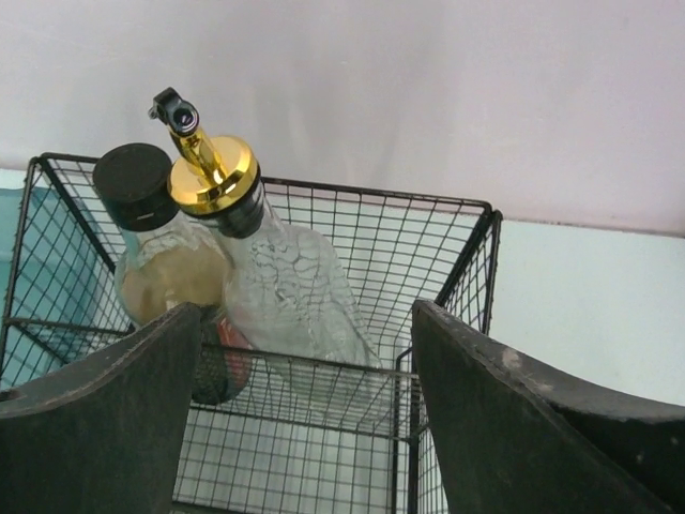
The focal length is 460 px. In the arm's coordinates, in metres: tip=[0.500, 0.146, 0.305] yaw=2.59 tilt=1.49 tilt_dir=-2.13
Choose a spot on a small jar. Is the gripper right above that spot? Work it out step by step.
Small jar: pixel (171, 272)
Going straight down, the gripper lands at: (309, 472)
Offset right in the picture ~ -0.067 m
Offset up in the picture ~ 0.054 m
Picture right, in the arm's axes = (cos(yaw), sin(yaw)) = (cos(2.59), sin(2.59)) = (-0.852, 0.524)
Picture up, in the arm's axes = (-sin(yaw), cos(yaw)) = (-0.524, -0.852)
Move = offset right * picture right + offset up * picture up = -0.067 * (-0.852, 0.524) + 0.054 * (-0.524, -0.852) = (0.029, -0.081) m
New position = tip + move = (0.500, 0.146) + (0.029, -0.081) = (0.529, 0.065) m
Length of the move = sqrt(0.029**2 + (-0.081)**2) = 0.086 m
Lined up (within 0.02 m)? 0.086 >= 0.02, so no
